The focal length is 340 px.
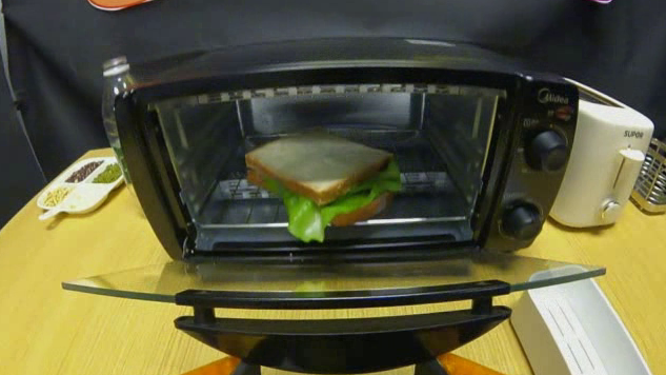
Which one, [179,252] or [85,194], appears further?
[85,194]

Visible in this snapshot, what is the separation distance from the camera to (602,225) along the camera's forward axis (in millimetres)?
306

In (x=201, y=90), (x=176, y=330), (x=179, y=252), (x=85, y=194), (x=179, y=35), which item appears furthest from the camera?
(x=179, y=35)

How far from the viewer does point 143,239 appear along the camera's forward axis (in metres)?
0.328

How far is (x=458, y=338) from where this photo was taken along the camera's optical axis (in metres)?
0.100

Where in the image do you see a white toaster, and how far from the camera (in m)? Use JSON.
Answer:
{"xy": [599, 163], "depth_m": 0.253}

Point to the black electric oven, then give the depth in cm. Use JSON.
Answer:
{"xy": [346, 153], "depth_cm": 28.7}

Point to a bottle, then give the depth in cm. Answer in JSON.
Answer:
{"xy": [113, 90], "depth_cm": 29.5}

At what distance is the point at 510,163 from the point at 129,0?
0.729 meters

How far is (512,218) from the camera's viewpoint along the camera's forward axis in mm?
232

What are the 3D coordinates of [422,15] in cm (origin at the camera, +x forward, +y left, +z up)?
(53.3, -16.1, 36.7)

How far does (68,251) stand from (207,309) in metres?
0.347

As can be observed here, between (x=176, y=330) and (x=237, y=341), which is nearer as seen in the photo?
(x=237, y=341)

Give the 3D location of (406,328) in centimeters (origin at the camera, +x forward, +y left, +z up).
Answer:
(9.4, -2.3, -4.9)

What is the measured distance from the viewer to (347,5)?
1.740 ft

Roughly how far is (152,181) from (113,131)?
0.142 m

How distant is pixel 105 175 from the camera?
1.388ft

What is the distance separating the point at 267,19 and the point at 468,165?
49.1 cm

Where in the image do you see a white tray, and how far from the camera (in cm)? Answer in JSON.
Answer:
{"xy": [583, 342], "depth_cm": 16.7}

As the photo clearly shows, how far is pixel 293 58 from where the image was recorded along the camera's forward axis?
215mm

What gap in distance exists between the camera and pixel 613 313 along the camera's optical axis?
15.4 centimetres

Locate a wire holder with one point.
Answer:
(660, 179)
